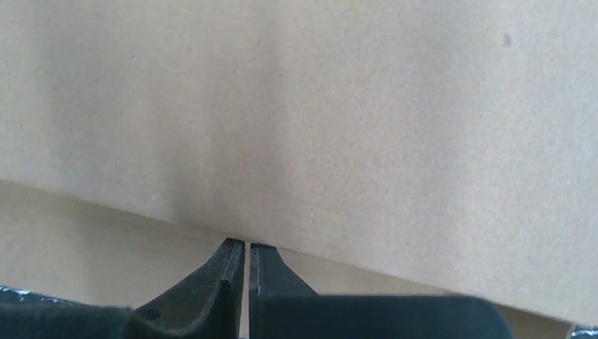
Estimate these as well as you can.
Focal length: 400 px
Give a pixel on a cardboard panel, and its distance along the optical axis in cm. Format: JSON

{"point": [291, 87], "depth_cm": 11.8}

how far is the point at (253, 156) from the point at (457, 262) in real life
(Unit: cm) Format: JSON

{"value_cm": 7.3}

Guess how far the point at (149, 201) is from the lens. (Unit: cm) Format: JSON

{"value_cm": 11.9}

